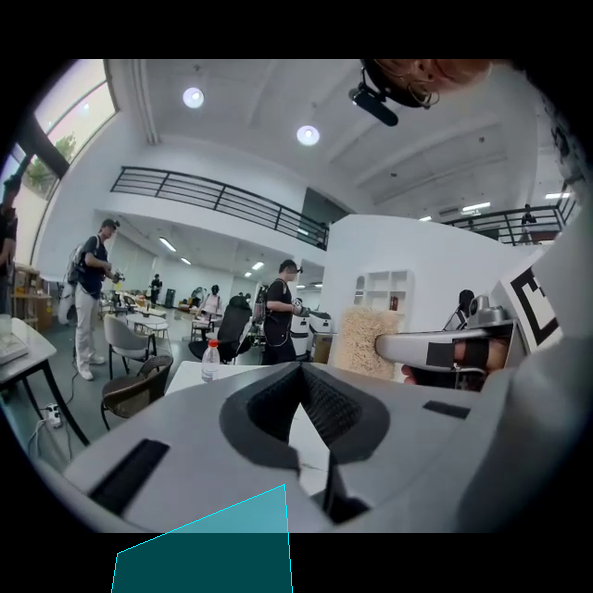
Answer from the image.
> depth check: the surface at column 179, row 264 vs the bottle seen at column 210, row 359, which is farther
The surface at column 179, row 264.
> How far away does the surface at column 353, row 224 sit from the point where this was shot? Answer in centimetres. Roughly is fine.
309 centimeters.
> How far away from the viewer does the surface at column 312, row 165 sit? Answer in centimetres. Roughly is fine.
339 centimeters.
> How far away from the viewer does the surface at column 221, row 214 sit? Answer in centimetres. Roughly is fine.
253 centimeters.
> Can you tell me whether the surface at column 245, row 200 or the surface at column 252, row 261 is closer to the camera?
The surface at column 245, row 200.
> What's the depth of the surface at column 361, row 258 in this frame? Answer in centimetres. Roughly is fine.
268 centimeters.
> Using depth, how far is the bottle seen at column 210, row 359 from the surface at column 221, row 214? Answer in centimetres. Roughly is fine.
317 centimeters.
